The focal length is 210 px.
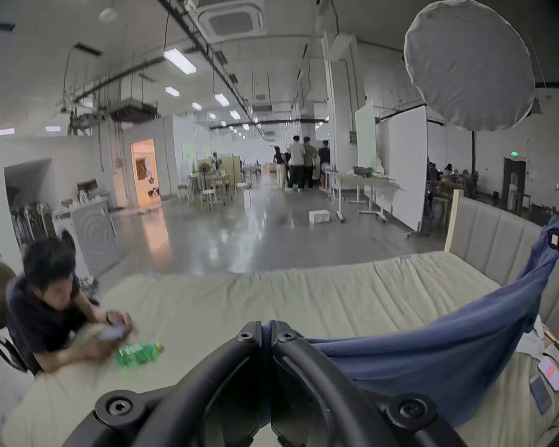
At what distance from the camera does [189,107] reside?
6.44 metres

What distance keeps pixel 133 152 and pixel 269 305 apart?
25.657 feet

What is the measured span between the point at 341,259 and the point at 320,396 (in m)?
2.26

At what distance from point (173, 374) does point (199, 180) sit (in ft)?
19.80

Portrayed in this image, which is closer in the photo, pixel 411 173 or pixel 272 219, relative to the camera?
pixel 411 173

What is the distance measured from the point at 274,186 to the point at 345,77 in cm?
428.8

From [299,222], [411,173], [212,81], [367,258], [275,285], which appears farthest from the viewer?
[212,81]

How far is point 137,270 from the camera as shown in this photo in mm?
2115

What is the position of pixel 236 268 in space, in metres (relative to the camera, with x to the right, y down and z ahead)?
(-0.456, 0.481, 2.149)

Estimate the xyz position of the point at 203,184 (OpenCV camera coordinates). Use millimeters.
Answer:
(-2206, -1171, 5705)

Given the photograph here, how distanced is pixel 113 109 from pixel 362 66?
25.231ft

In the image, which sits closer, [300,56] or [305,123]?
[300,56]

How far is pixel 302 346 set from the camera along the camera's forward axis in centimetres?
7.9

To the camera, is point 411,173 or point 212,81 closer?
point 411,173

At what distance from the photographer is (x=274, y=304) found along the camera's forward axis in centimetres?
75.8

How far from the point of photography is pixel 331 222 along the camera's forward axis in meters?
3.46

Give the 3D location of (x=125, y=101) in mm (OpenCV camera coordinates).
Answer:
(-4472, -3739, 4302)

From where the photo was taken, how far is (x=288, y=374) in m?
0.07

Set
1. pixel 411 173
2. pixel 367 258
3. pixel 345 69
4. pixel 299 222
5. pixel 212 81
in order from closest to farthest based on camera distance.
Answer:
pixel 367 258 → pixel 411 173 → pixel 299 222 → pixel 345 69 → pixel 212 81

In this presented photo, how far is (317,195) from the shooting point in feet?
18.46

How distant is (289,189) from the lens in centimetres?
654.8

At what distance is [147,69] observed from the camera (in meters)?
4.36

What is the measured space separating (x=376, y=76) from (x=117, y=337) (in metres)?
8.32
